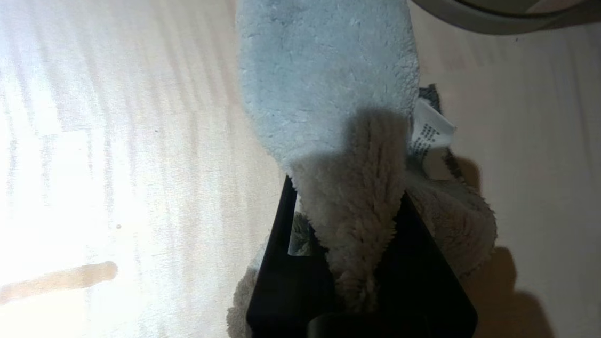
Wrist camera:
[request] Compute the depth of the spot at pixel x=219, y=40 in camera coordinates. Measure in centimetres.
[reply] about 18.3 centimetres
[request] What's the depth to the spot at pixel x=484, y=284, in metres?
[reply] about 0.178 metres
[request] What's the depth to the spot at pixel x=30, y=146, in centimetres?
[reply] about 17.7 centimetres
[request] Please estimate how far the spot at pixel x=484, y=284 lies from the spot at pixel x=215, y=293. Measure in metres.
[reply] about 0.139 metres
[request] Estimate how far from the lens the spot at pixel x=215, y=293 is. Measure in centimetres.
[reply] about 17.2 centimetres
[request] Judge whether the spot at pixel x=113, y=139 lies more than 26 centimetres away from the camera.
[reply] no
